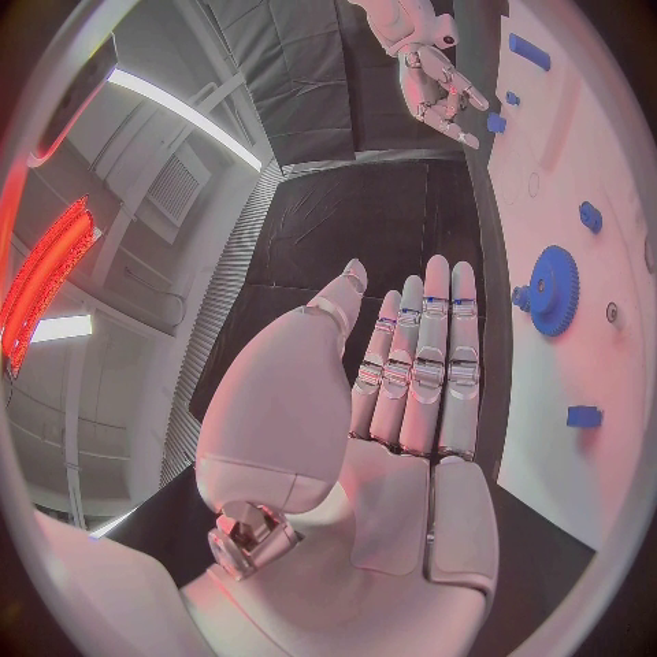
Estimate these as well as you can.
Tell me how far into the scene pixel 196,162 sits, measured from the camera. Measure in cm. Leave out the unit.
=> 142.1
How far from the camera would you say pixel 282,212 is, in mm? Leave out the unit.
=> 1154
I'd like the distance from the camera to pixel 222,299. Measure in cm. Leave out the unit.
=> 119.9
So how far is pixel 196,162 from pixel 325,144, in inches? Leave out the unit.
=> 62.4
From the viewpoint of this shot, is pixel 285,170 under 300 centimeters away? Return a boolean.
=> true
